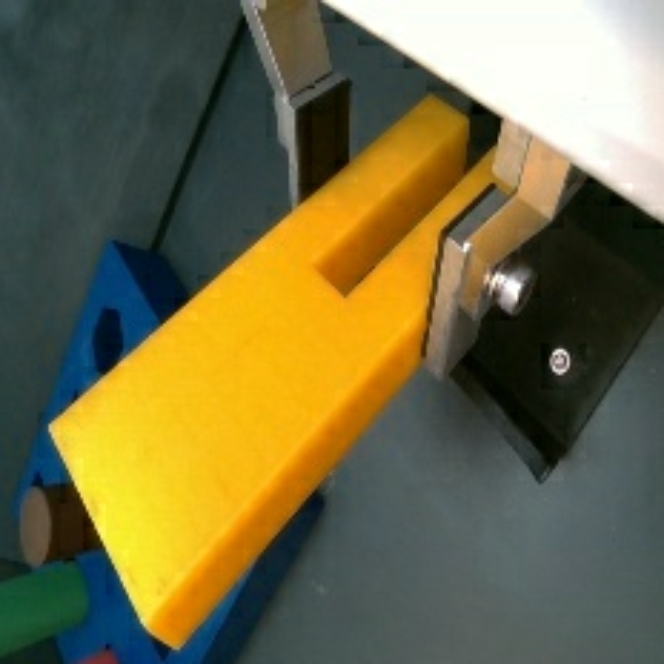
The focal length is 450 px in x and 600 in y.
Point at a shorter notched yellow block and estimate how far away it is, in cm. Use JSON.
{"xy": [193, 453], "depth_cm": 11.9}
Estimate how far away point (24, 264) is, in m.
0.378
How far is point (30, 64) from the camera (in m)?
0.332
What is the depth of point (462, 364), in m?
0.202
